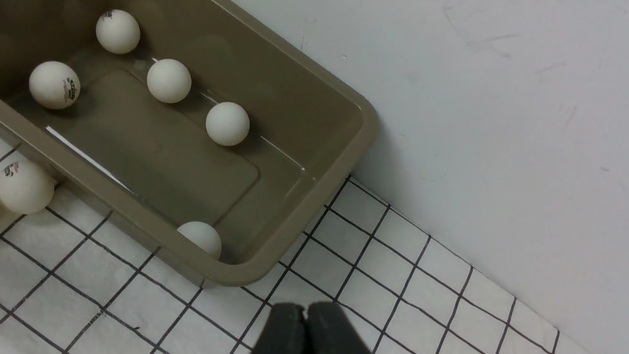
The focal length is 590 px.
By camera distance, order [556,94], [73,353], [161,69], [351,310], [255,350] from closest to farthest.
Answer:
1. [255,350]
2. [73,353]
3. [556,94]
4. [351,310]
5. [161,69]

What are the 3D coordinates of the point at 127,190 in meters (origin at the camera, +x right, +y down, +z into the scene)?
(-0.156, 0.011, 0.487)

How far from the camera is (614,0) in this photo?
1.233ft

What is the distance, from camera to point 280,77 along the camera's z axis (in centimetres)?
52.7

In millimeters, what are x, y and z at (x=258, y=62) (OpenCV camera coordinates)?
(-50, -103, 530)

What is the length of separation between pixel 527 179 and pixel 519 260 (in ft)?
0.299

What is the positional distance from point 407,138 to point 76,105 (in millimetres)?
294

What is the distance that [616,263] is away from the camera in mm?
486

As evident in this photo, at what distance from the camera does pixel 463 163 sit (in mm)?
507

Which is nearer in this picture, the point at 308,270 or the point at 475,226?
the point at 308,270

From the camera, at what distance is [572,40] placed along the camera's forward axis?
0.404m

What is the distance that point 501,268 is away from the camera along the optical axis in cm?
55.4

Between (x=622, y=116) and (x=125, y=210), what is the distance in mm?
339

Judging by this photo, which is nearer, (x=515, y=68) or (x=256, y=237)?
(x=515, y=68)

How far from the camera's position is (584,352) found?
55.4 centimetres

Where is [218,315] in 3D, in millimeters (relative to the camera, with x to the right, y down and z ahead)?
(-75, 108, 453)

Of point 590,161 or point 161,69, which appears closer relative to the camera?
point 590,161

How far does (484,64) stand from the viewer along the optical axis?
0.446 m

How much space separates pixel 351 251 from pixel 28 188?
10.72 inches

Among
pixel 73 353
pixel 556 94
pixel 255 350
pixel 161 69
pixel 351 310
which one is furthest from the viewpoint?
pixel 161 69

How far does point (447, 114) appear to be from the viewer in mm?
488

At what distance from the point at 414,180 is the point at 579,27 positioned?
0.651 ft

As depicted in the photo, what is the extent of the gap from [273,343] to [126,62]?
52.2 centimetres
